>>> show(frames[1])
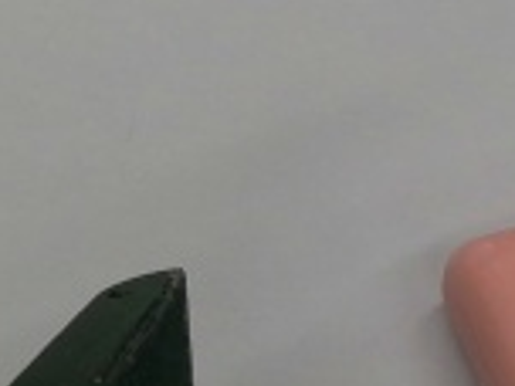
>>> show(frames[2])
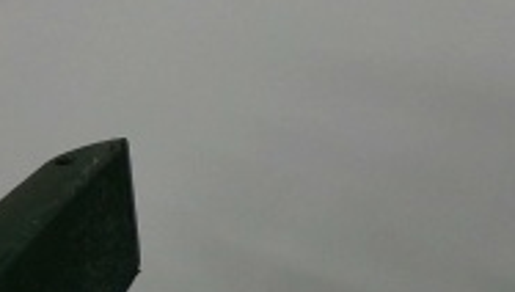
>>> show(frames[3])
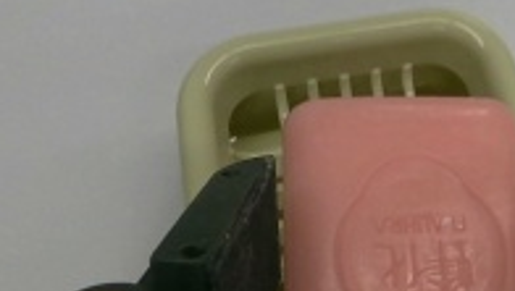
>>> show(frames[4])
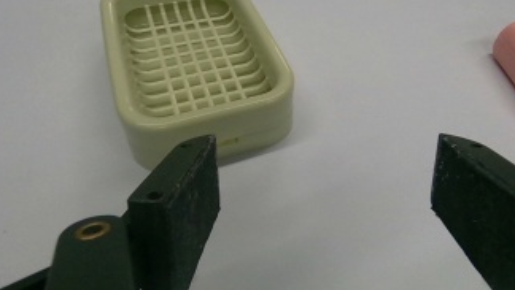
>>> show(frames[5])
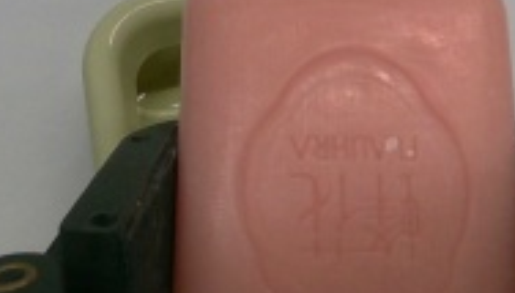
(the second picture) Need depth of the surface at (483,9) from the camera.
The surface at (483,9) sits about 6.4 inches away.

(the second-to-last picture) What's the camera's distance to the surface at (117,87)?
Somewhere near 6.4 inches.

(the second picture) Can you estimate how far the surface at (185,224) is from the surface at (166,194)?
Somewhere around 0.4 inches.

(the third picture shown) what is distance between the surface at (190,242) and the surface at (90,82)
About 4.8 inches, straight-line.

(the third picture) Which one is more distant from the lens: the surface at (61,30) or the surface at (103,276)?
The surface at (61,30) is more distant.

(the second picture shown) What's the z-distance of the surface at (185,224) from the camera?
5.3 inches, roughly.

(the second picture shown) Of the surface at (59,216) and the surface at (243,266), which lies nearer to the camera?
It looks like the surface at (59,216) is nearer.

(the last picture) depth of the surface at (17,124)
That's 6.5 inches.

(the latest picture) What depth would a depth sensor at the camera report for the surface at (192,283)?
Estimated at 3.2 inches.

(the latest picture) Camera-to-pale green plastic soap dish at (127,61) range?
It's 5.6 inches away.

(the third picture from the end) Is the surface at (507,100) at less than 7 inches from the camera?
yes

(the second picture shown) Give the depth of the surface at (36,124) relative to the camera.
About 6.3 inches from the camera.

